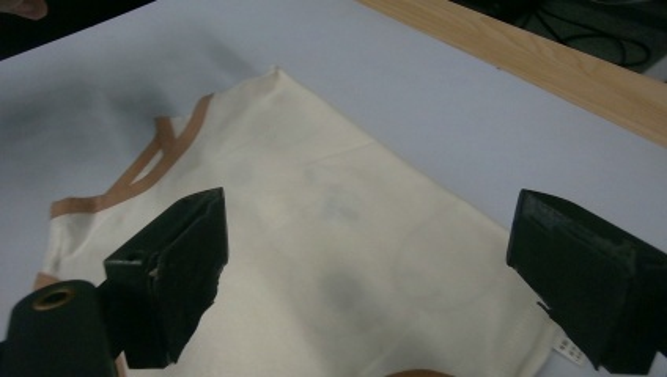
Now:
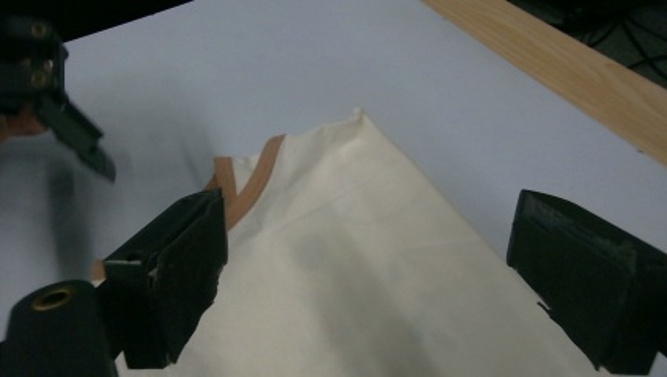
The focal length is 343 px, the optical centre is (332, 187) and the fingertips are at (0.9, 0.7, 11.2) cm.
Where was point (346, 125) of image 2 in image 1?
[264, 79]
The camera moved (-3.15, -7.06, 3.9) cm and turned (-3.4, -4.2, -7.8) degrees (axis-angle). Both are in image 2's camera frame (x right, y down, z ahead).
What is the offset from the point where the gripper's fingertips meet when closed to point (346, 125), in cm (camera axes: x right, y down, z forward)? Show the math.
Match in image 1: (264, 79)
Lens distortion: small
Corrected for the turn = (264, 79) rotated by (3.4, 4.2, 7.8) degrees = (305, 51)
Parallax in y = 51 - 125 = -74 px
Pixels from centre = 51 - 187 = -136 px
Depth = (focal length * move down - pixels from centre * move ahead) / parallax = (343 * (-7.06) - (-136) * 3.9) / (-74) = (-2421.58 - (-530.4)) / (-74) = -1891.18 / (-74) = 25.6 cm
Right of the camera = (x - centre x) * depth / focal length = (346 - 332) * 25.6 / 343 = 1.0 cm
Down from the camera = (y - centre y) * depth / focal length = (125 - 187) * 25.6 / 343 = -4.6 cm
Offset = (right, down, depth) - fingertips = (1.0, -4.6, 25.6) - (0.9, 0.7, 11.2) = (0.1, -5.3, 14.4) cm
Between the fingers? no
